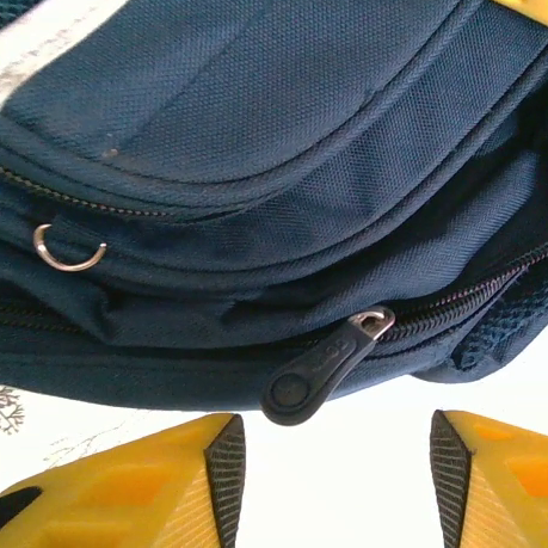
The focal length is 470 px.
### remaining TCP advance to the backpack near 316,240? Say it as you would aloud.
four centimetres

